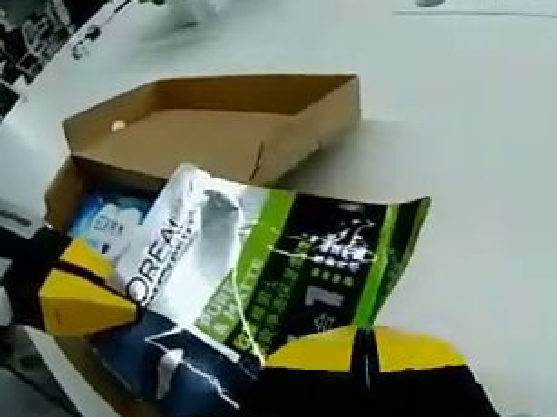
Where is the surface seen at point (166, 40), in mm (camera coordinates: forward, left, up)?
(716, 247, 332)

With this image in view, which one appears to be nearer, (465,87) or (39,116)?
(465,87)

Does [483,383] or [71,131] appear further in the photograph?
[71,131]

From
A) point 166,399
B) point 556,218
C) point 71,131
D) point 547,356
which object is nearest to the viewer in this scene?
point 166,399

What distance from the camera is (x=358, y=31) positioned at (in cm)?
42.4

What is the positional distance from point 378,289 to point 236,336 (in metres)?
0.06

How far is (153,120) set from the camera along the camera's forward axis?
448 mm

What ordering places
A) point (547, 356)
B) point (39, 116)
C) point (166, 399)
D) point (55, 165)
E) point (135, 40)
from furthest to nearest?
point (39, 116), point (135, 40), point (55, 165), point (547, 356), point (166, 399)

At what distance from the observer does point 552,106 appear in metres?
0.25

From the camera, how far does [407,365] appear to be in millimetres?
84

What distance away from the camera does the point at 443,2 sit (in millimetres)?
384

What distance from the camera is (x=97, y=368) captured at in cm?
17.9

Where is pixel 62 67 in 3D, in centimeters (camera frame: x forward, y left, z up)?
(115.2, 80.4, 45.6)

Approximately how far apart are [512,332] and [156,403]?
19.8cm

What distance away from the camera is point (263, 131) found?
33.8 cm

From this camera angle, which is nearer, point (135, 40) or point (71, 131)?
point (71, 131)

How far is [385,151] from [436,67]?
11.1 cm

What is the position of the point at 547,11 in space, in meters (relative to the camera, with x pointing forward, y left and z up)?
(0.301, -0.286, 0.214)

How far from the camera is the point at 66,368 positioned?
35.9 centimetres

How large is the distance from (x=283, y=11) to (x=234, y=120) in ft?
0.91

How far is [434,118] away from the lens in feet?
0.99

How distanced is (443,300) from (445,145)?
0.423 ft

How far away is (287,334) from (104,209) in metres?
0.33
